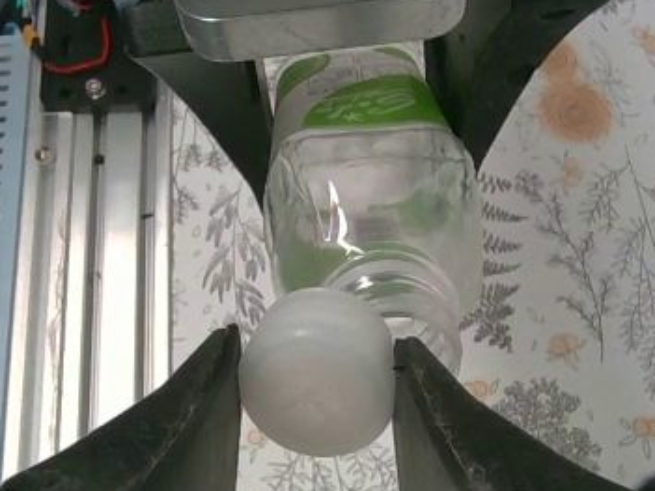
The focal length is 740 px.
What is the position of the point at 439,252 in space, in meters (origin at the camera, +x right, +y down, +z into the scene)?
(0.027, 0.002, 0.180)

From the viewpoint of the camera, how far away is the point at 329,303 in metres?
0.141

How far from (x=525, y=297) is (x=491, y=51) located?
269mm

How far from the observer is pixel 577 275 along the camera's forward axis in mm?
428

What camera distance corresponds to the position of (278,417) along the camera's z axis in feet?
0.458

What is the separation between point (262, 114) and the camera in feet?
0.641

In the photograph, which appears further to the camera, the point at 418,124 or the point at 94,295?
the point at 94,295

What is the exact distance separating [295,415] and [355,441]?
1.3cm

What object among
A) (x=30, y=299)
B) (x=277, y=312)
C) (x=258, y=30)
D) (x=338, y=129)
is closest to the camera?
(x=258, y=30)

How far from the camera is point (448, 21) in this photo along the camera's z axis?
0.109 metres

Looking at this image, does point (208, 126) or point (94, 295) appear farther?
point (94, 295)

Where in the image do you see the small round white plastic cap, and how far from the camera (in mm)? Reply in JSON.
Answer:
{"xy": [318, 374], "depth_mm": 135}

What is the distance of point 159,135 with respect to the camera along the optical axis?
454mm

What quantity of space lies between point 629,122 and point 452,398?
0.411 metres

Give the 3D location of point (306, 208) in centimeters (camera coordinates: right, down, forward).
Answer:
(-0.5, -0.9, 18.3)

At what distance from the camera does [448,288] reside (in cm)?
17.7

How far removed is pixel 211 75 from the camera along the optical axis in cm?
17.5

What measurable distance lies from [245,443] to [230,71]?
0.261 meters
